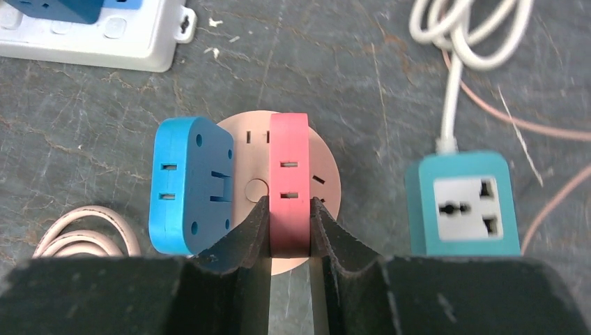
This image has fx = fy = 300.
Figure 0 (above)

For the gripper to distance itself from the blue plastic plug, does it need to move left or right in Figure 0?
right
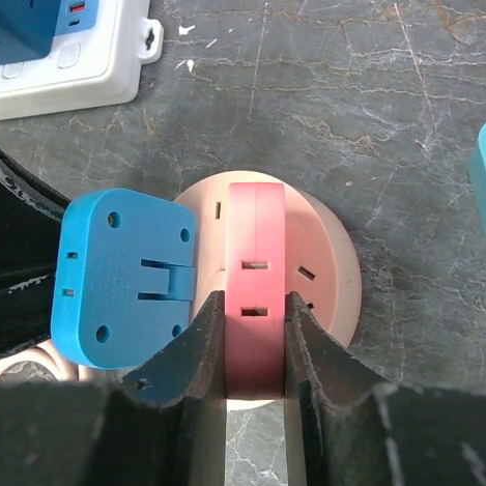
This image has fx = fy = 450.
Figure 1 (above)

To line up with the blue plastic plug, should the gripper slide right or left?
left
